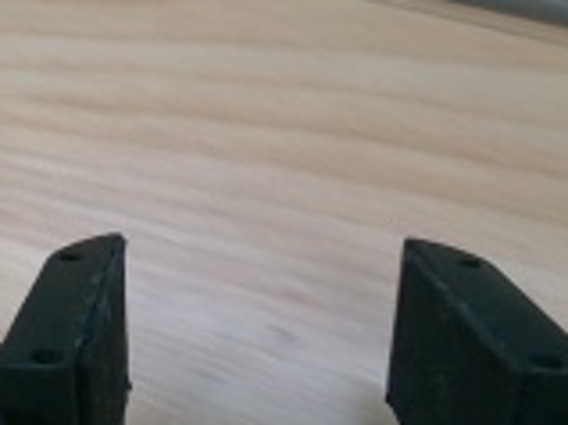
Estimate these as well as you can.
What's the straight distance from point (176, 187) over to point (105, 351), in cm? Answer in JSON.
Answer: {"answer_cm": 6.3}
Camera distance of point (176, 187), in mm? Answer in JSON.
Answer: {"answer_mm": 142}
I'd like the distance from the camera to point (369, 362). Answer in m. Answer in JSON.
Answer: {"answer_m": 0.124}
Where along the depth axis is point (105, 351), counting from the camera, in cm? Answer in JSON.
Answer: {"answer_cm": 8.2}
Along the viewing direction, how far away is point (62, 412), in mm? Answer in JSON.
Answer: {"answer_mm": 69}
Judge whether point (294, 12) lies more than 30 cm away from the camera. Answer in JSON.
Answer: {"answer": false}
